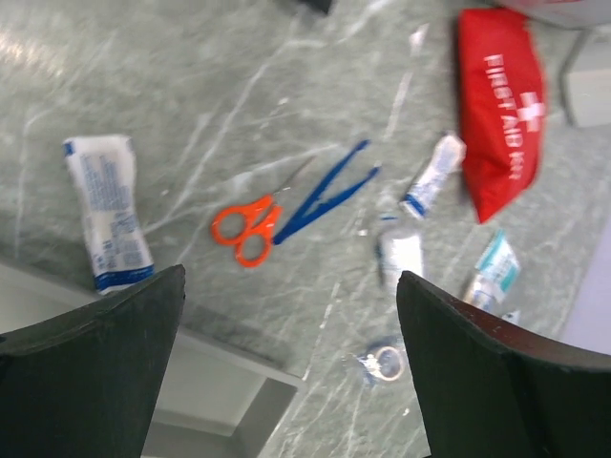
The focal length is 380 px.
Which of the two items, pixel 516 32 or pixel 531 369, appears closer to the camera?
pixel 531 369

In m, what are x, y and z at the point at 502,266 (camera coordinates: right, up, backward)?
(0.250, -0.044, -0.468)

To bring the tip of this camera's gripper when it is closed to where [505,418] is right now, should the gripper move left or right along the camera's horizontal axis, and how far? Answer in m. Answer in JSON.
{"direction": "right", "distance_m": 0.043}

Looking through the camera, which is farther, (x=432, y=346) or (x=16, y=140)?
(x=16, y=140)

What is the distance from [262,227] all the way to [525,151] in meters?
0.259

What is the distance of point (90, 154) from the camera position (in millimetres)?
182

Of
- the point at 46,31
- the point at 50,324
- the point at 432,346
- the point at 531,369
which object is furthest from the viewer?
the point at 46,31

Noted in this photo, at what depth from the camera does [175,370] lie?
244mm

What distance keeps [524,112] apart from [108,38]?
1.102 ft

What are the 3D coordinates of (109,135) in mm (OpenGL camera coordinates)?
(-97, 48, -185)

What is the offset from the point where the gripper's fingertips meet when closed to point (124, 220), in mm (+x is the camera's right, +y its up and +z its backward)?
(-88, 23, -46)

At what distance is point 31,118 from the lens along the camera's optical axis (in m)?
0.171

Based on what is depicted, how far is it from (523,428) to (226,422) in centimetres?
26.1

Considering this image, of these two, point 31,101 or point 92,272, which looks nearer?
point 31,101

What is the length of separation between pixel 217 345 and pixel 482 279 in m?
0.323

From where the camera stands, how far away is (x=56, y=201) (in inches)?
7.28

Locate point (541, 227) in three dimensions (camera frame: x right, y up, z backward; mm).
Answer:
(330, 5, -514)

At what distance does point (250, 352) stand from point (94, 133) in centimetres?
17.9

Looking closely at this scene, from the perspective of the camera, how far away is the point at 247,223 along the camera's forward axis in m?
0.247

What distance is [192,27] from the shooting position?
0.659ft

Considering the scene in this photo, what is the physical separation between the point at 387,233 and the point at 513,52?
0.199m

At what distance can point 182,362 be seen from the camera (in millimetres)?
245

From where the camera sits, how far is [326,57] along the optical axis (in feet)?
0.829

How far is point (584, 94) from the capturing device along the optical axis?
0.440m

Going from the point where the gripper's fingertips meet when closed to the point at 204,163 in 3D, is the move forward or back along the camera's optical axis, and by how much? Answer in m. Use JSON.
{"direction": "forward", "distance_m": 0.074}

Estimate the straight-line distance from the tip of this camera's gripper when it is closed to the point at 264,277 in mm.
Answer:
122

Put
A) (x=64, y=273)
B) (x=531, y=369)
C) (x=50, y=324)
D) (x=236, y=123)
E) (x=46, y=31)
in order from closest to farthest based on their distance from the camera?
1. (x=531, y=369)
2. (x=50, y=324)
3. (x=46, y=31)
4. (x=64, y=273)
5. (x=236, y=123)
